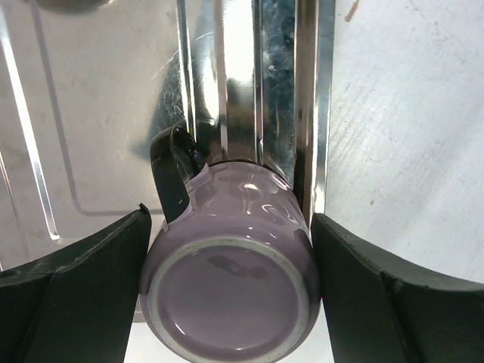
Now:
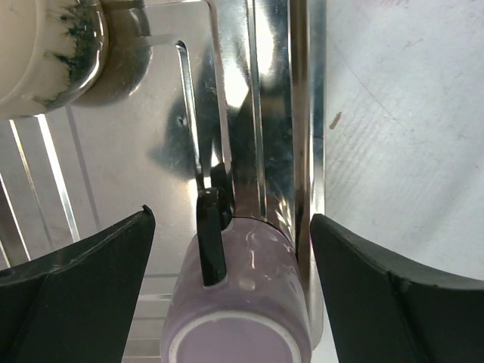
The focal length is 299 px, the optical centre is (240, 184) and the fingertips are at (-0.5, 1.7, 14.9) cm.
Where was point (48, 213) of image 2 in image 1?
[2, 129]
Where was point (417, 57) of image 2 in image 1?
out of view
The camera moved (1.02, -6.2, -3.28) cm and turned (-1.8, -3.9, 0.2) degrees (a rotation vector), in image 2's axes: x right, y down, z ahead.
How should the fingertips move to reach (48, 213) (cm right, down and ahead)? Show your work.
Same point in image 1: (2, 129)
Lens distortion: small
Without the rotation = (2, 129) rotated by (1.8, 3.9, -0.2) degrees = (32, 123)
Disparity in y = 123 - 213 = -90 px
Pixels from centre = 123 - 184 = -61 px
Depth = (focal length * move down - pixels from centre * move ahead) / disparity = (299 * (-6.2) - (-61) * (-3.28)) / (-90) = (-1853.8 - 200.08) / (-90) = -2053.88 / (-90) = 22.8 cm
Right of the camera: about -14.8 cm
Down from the camera: about 2.2 cm
From the fingertips = (right, down, depth) - fingertips = (-14.8, 2.2, 22.8) - (-0.5, 1.7, 14.9) = (-14.3, 0.5, 7.9) cm
Would closing now pinch that exact spot? no
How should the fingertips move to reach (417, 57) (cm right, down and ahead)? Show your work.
Same point in image 1: out of view, so can't triangulate
Depth by eye: about 18.4 cm
Right of the camera: about 11.1 cm
Down from the camera: about -8.0 cm
From the fingertips = (right, down, depth) - fingertips = (11.1, -8.0, 18.4) - (-0.5, 1.7, 14.9) = (11.6, -9.7, 3.5) cm
Would closing now pinch that exact spot? no
